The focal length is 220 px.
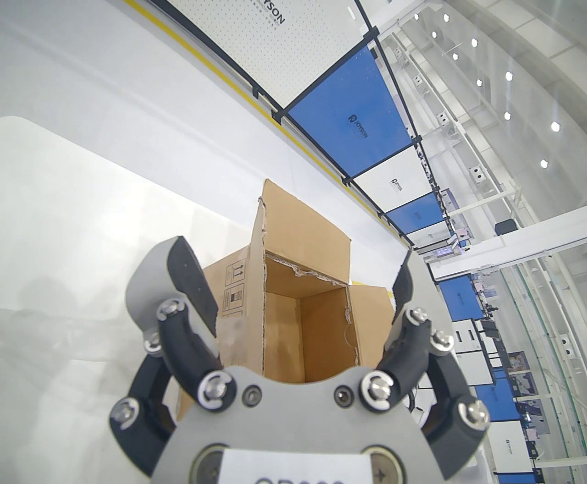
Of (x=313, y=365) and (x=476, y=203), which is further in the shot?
(x=476, y=203)

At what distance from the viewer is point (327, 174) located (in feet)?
9.424

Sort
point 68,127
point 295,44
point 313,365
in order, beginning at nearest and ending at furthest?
point 313,365 → point 68,127 → point 295,44

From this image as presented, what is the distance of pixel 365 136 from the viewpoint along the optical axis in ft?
8.574

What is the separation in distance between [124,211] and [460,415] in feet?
1.521

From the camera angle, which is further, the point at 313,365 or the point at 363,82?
the point at 363,82

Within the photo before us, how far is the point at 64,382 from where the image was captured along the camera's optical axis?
0.777ft

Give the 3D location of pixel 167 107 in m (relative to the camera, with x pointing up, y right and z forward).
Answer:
(0.808, -0.792, 1.259)

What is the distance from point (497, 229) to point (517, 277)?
1.508 metres

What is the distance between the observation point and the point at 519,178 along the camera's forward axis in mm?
4770

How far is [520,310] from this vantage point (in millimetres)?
5083

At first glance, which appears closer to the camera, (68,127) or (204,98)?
(68,127)

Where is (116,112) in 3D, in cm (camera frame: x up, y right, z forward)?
(63.4, -89.5, 100.9)

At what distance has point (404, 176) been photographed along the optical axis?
3260mm

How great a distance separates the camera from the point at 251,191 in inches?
62.85

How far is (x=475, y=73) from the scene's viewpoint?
486.0 centimetres

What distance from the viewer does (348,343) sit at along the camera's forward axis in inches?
18.75

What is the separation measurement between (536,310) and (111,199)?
7777 mm

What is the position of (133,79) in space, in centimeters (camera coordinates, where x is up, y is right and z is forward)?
(90.3, -92.3, 113.9)

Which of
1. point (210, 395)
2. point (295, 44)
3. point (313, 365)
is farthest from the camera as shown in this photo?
point (295, 44)

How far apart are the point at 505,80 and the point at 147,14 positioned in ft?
21.726

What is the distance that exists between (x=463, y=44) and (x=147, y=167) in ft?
23.991

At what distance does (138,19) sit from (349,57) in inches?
63.72
